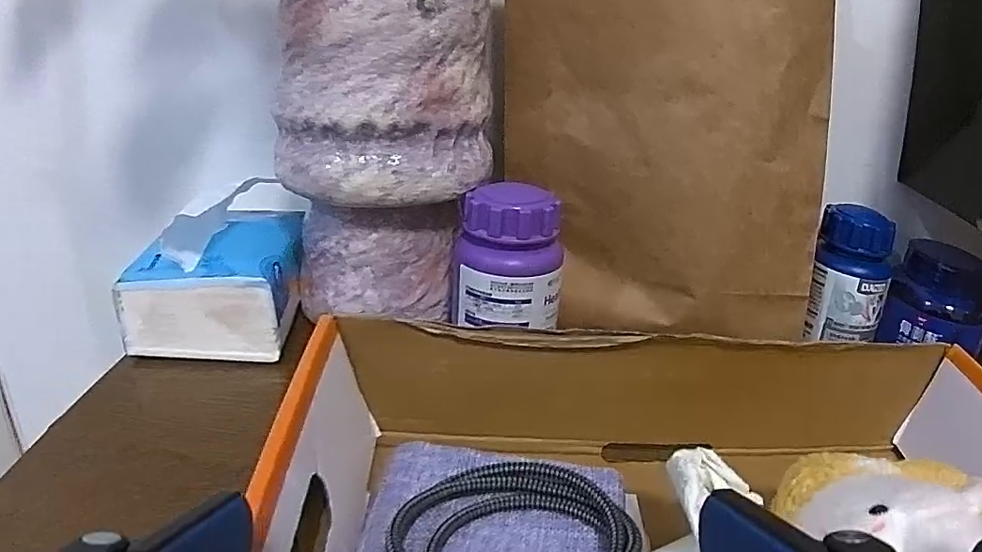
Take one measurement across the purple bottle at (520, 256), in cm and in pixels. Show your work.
Real span ≈ 6.0 cm
Opposite edges: (455, 253), (563, 258)
Span in the image = √((563 - 455)² + (258 - 253)²) = 108 px
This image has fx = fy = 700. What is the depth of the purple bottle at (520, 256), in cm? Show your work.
Distance from the camera = focal length × real span / span in the image = 700 × 6.0 / 108 = 38.9 cm
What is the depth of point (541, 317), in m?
0.397
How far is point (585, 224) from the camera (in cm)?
42.7
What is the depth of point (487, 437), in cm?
33.9
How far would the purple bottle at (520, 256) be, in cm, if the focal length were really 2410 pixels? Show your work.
Distance from the camera = focal length × real span / span in the image = 2410 × 6.0 / 108 = 133.9 cm
